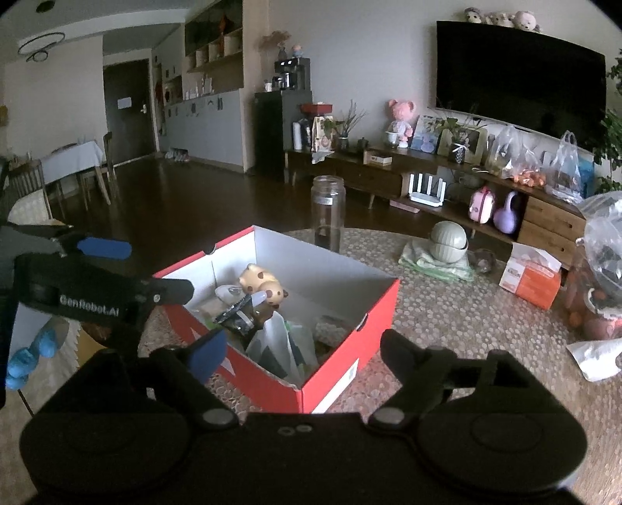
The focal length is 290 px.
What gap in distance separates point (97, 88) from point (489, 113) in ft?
14.63

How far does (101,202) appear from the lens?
2.77m

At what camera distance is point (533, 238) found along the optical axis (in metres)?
1.28

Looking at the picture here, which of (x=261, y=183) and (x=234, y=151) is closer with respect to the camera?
(x=261, y=183)

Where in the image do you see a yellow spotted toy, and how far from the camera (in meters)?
[261, 282], 0.434 meters

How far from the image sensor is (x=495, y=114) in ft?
4.48

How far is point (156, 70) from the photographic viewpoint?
382.9cm

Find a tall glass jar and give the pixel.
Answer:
[329, 218]

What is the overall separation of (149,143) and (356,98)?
412.6cm

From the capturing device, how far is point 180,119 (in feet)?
12.35

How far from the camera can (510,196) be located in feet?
4.42

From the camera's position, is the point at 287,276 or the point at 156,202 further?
the point at 156,202

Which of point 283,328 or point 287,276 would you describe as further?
point 287,276

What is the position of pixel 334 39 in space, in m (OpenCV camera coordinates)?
(0.256, -1.987, 1.975)

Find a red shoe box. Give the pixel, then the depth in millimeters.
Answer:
[350,350], 302 millimeters

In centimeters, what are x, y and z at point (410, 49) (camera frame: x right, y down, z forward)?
(77.8, -160.1, 159.7)

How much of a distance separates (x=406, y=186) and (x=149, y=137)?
4.73 m

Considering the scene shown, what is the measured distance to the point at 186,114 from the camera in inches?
140.84

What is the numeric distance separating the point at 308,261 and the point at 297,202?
1.93 m

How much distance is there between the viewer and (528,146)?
1313mm
